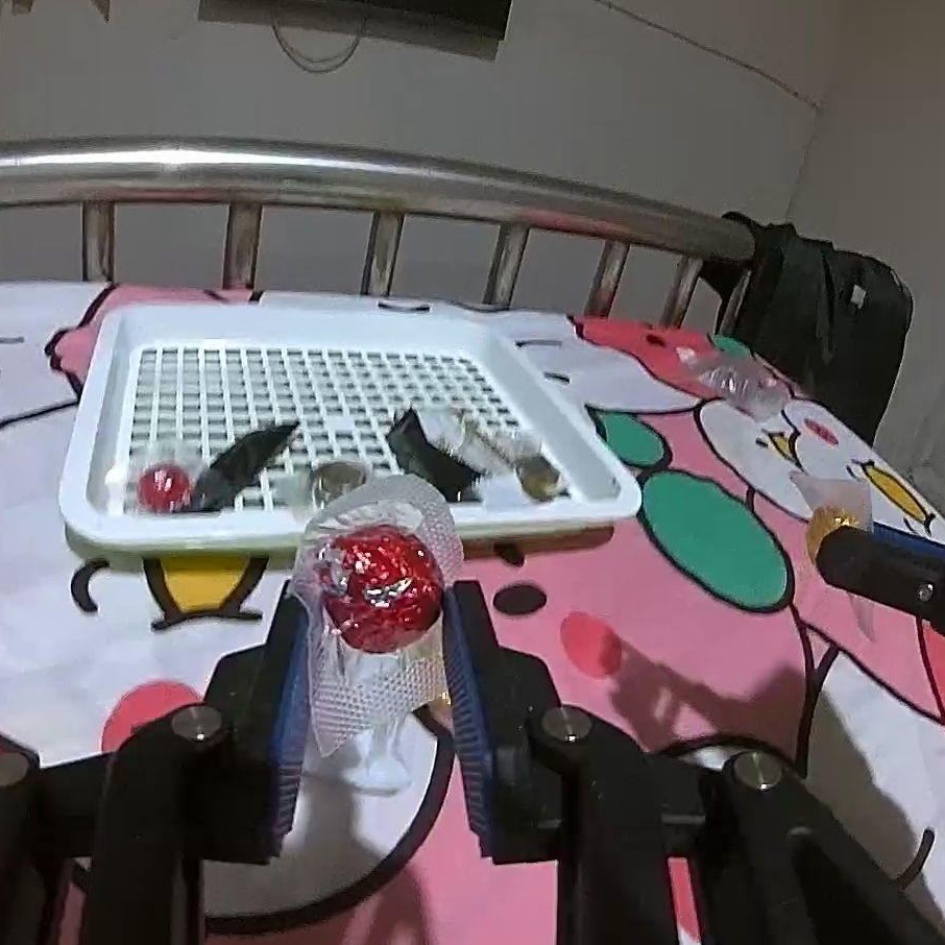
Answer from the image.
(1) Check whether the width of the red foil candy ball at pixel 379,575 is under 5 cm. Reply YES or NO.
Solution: YES
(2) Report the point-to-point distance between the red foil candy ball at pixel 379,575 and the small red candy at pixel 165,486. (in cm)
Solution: 21.7 cm
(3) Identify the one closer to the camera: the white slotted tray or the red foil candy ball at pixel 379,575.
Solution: The red foil candy ball
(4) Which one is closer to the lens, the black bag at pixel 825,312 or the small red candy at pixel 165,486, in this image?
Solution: The small red candy
